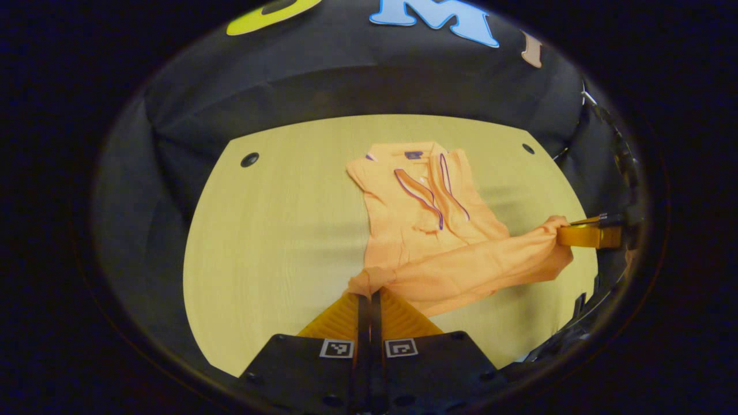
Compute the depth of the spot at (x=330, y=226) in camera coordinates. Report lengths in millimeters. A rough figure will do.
315

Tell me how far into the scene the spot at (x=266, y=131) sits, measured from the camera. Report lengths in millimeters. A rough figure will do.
489

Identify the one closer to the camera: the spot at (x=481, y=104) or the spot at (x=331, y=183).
spot at (x=331, y=183)

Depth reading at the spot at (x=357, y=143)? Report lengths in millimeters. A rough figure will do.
435

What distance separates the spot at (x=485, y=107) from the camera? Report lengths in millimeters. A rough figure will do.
435

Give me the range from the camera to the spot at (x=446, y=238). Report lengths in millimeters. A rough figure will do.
281

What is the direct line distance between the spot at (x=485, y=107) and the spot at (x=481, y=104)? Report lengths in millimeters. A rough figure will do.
22

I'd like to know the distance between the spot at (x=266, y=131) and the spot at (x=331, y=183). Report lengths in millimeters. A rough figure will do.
376

